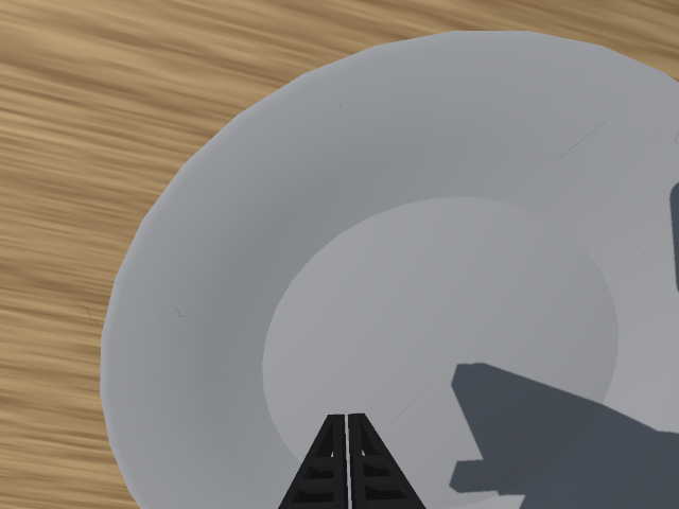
<question>Which of these two is further from the camera: the spot at (608,136), the spot at (577,486)?</question>
<answer>the spot at (577,486)</answer>
<question>40 cm — is the plate at (415,284) closer than that to the camera? True or false?</question>
<answer>true</answer>
<question>Is the spot at (644,445) farther from the camera than the spot at (47,126)? True or false?</question>
<answer>true</answer>
<question>What's the depth to the spot at (16,296) (cm)?</question>
<answer>18.0 cm</answer>
<question>i need the depth for the spot at (49,129)
Measure in cm.</question>
<answer>16.2 cm</answer>
<question>How far away from the viewer does the spot at (591,233) sit (cm)?</question>
<answer>17.9 cm</answer>
